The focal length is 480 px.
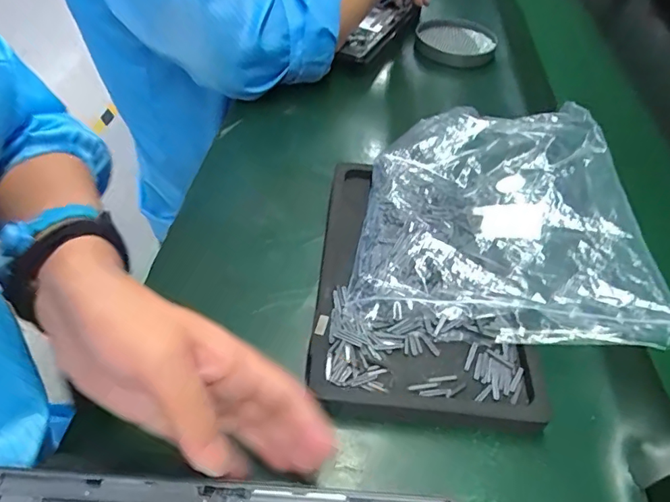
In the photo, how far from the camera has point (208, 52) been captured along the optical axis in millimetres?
519

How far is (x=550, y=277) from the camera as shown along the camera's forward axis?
1.188 ft

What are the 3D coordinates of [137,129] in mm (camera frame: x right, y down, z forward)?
(-320, -197, 787)

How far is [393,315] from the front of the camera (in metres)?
0.341

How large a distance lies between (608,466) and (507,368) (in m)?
0.082

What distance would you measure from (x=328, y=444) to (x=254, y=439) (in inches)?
1.75

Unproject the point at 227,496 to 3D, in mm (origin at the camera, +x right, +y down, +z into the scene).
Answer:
(-57, 130, 248)

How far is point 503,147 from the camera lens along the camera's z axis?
498 millimetres

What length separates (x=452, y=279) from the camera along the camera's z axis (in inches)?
14.14

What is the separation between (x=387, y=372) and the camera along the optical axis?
0.321 metres

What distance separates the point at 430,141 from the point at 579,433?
27.4 centimetres

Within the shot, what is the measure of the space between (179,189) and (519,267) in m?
0.654

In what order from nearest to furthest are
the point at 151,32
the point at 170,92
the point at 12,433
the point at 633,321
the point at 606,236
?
the point at 12,433, the point at 633,321, the point at 606,236, the point at 151,32, the point at 170,92

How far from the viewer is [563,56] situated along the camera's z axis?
1139 mm

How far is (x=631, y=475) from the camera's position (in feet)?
0.966

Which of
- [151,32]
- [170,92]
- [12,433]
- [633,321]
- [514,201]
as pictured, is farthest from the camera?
[170,92]

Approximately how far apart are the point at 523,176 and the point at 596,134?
0.323ft

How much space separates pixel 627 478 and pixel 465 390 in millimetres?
107

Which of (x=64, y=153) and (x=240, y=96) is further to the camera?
(x=240, y=96)

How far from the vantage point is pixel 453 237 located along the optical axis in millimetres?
389

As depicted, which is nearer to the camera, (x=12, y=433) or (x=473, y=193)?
(x=12, y=433)

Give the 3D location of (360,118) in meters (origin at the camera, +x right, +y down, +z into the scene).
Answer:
(0.032, -0.167, 0.616)

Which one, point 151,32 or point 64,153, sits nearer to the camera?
point 64,153
